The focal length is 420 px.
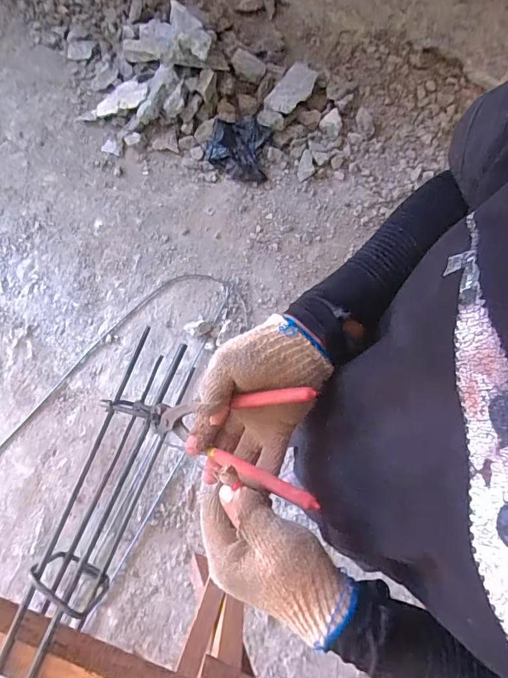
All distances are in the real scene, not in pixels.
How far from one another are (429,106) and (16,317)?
191.5 cm

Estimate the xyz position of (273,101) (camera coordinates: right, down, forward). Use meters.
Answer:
(0.080, -0.969, 1.706)

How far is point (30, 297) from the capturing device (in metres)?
1.55

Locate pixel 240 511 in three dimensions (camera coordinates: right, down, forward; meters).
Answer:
(-0.010, 0.127, 0.315)

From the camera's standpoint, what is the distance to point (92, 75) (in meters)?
1.77

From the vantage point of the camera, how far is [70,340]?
1.52 m

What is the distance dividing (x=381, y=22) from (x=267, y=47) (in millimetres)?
621

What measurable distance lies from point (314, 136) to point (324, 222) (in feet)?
1.26

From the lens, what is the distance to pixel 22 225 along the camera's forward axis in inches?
64.29

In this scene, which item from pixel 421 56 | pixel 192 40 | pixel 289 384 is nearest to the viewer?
pixel 289 384

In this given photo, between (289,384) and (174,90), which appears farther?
(174,90)

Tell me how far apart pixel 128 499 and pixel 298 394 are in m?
1.24

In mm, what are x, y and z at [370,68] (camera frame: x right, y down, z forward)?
(528, -1234, 1905)

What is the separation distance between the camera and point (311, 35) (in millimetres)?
1906

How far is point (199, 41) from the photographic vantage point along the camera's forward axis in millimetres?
1553

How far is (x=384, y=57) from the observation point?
1.92 metres

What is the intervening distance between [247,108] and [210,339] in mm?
1007

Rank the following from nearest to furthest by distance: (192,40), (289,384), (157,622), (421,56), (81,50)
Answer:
(289,384), (157,622), (192,40), (81,50), (421,56)

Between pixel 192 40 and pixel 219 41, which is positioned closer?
pixel 192 40

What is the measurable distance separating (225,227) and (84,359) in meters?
0.72

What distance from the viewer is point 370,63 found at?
1.91m

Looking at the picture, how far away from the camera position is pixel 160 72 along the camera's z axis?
166.8 cm

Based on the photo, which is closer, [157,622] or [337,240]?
[157,622]
